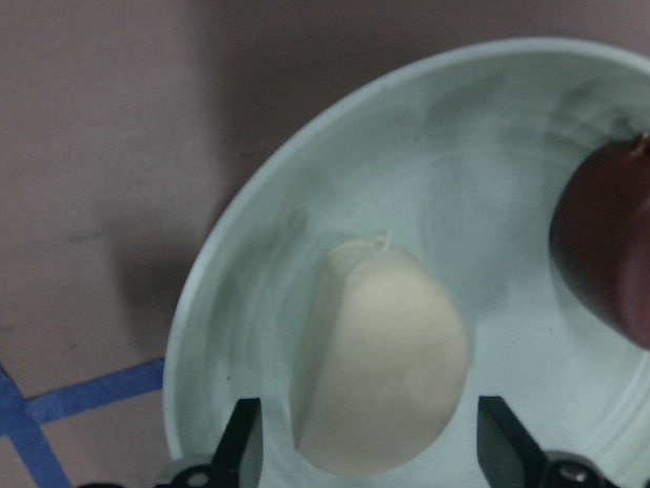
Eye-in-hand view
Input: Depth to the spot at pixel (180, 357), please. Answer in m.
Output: 0.127 m
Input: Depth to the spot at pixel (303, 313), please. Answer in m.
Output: 0.153 m
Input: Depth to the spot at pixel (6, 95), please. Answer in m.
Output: 0.122 m
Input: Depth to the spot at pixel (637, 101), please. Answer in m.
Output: 0.133 m
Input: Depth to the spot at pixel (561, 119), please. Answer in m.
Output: 0.142 m
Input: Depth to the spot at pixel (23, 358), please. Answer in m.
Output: 0.145 m
